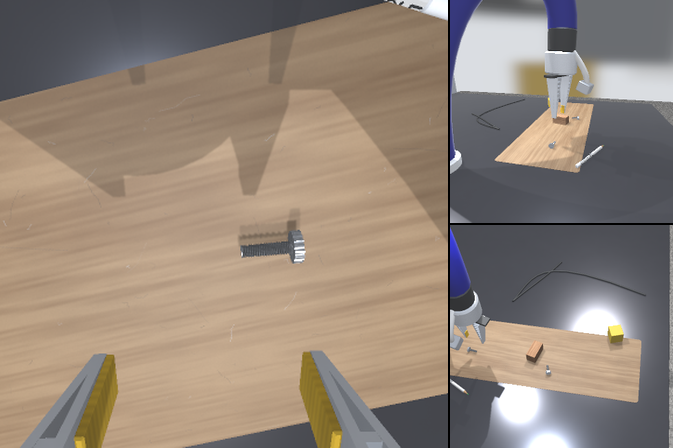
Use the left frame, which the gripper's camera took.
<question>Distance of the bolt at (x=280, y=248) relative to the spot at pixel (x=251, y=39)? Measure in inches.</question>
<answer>Straight line: 3.3 in.</answer>
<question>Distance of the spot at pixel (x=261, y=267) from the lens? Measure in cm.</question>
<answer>Roughly 16.9 cm from the viewpoint.</answer>
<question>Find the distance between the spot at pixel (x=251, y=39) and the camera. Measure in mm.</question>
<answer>Depth: 134 mm.</answer>
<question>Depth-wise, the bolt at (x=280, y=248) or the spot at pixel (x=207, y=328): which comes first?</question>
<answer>The closer one is the bolt at (x=280, y=248).</answer>
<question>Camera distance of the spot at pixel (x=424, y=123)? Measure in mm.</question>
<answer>It's 149 mm away.</answer>
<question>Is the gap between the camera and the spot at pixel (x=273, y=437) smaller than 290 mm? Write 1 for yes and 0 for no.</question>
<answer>1</answer>
